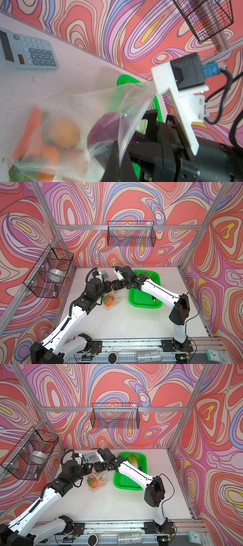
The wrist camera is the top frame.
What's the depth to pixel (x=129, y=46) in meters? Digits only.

0.563

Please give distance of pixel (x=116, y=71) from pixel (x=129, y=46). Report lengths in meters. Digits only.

0.147

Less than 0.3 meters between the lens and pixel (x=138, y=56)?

No.

